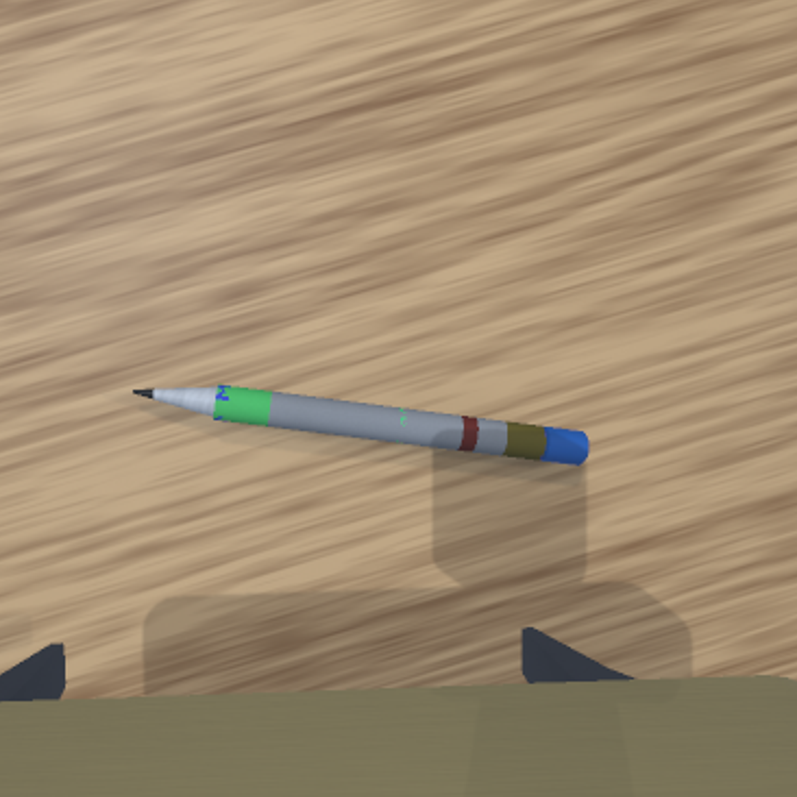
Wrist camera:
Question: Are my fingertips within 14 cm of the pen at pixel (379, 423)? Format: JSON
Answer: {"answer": true}

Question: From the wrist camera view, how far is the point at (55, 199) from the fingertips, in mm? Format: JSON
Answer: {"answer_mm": 142}

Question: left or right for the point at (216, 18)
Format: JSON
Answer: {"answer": "left"}

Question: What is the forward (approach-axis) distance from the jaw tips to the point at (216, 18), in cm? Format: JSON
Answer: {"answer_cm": 6.8}

